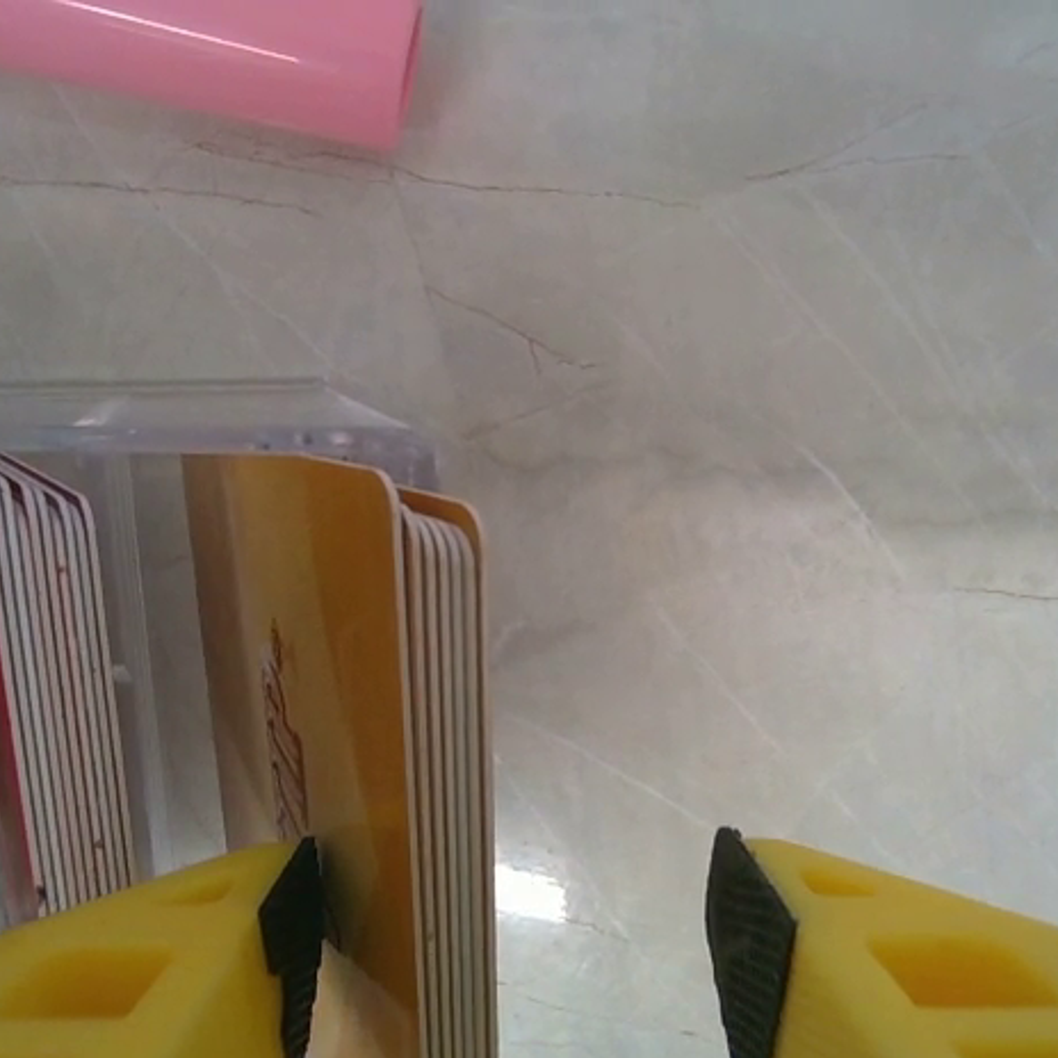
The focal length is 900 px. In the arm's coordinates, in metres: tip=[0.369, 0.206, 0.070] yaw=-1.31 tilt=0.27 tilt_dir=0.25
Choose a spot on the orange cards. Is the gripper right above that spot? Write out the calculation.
Orange cards: pixel (297, 664)
Where the gripper would land: (516, 888)
Gap right in the picture ≈ -0.024 m
Gap up in the picture ≈ 0.022 m
Picture right, in the arm's axes = (cos(yaw), sin(yaw)) = (cos(-1.31), sin(-1.31)) = (0.258, -0.966)
Picture up, in the arm's axes = (-sin(yaw), cos(yaw)) = (0.966, 0.258)
Move = gap right × picture right + gap up × picture up = -0.024 × (0.258, -0.966) + 0.022 × (0.966, 0.258) = (0.015, 0.029) m
Target = tip + move = (0.369, 0.206) + (0.015, 0.029) = (0.384, 0.235) m
Length of the move = √(0.015² + 0.029²) = 0.033 m
Lined up (within 0.02 m)? 0.033 ≥ 0.02, so no
